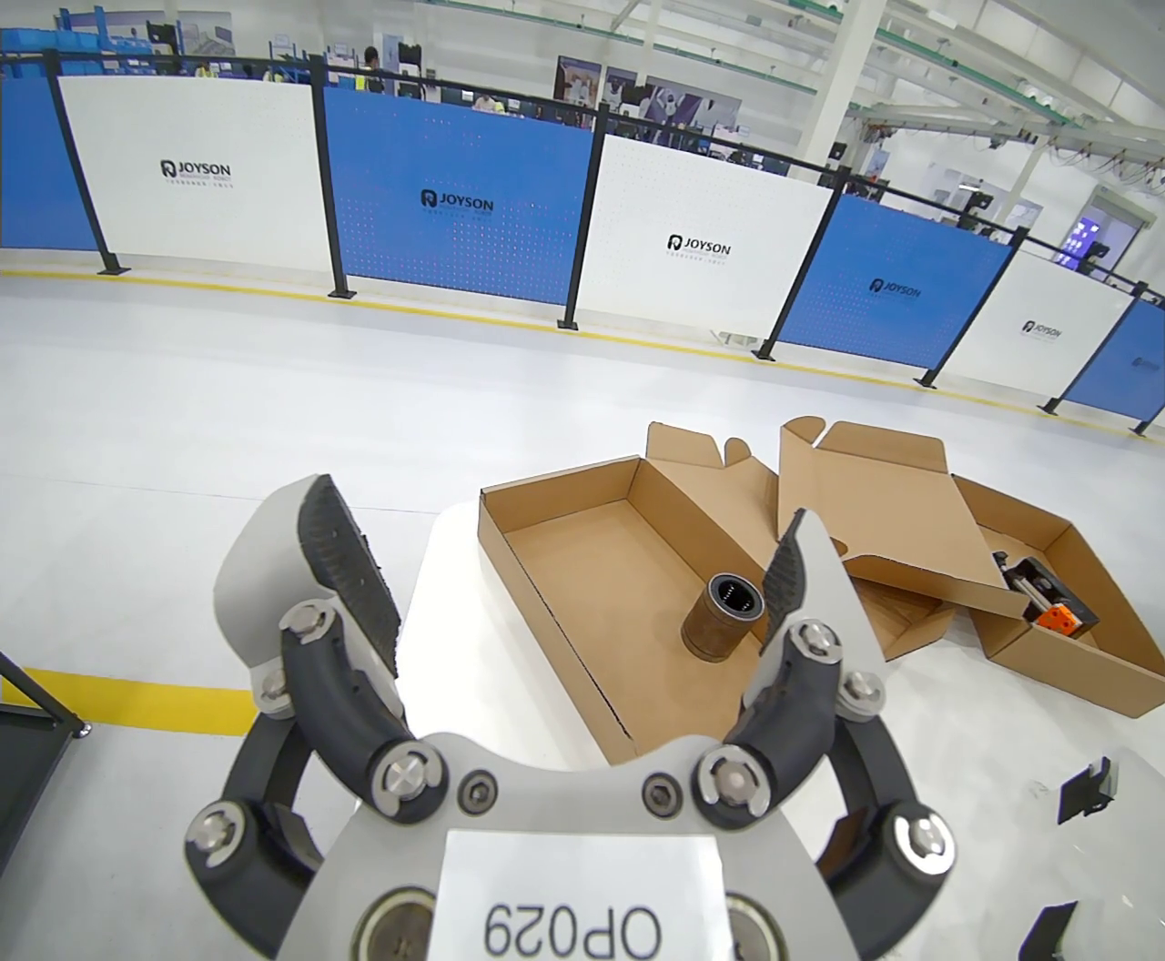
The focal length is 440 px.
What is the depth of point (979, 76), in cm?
539.9
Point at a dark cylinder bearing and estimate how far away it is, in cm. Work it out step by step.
Location: (730, 605)
Opposite edges: (692, 653), (748, 581)
Apparent size = √((748 − 692)² + (653 − 581)²) = 91 px
Physical size ≈ 8.4 cm
Depth = focal length × physical size / apparent size = 440 × 8.4 / 91 = 40.6 cm
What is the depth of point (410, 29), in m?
6.252
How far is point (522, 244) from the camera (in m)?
2.464
